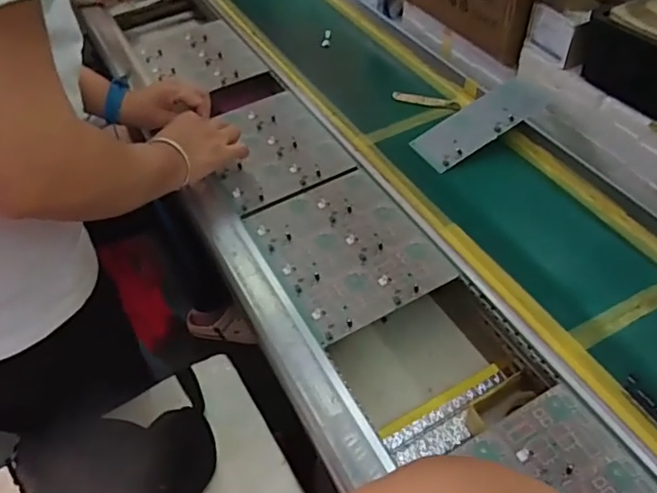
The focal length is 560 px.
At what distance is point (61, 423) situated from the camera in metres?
0.729

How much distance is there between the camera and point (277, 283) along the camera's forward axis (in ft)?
2.045

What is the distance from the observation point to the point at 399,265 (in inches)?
24.87

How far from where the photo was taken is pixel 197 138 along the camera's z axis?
26.46 inches

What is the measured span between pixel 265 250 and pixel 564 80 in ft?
1.494

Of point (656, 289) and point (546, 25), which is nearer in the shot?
point (656, 289)

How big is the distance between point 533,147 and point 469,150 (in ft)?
0.286

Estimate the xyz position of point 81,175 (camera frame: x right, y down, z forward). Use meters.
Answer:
(-0.189, -0.055, 0.437)

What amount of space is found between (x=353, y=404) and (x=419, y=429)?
0.122 meters

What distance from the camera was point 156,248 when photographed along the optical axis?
1.496 metres

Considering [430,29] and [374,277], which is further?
[430,29]

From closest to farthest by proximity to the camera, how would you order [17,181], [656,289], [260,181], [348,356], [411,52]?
[17,181]
[656,289]
[348,356]
[260,181]
[411,52]

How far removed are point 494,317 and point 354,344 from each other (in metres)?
0.183

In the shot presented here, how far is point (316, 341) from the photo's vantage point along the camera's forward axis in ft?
1.881

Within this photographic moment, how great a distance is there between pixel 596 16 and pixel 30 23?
1.979 ft

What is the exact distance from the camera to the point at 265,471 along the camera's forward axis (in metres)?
0.697

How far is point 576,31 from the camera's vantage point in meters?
0.692

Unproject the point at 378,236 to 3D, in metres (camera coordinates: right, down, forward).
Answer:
(0.060, -0.012, 0.668)

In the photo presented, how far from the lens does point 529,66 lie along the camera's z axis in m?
0.776

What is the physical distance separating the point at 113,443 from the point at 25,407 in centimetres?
11.9

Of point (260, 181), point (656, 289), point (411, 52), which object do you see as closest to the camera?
point (656, 289)

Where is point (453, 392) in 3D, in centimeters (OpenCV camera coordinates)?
(14.0, 16.3, 61.8)

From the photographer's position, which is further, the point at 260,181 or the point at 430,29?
the point at 430,29
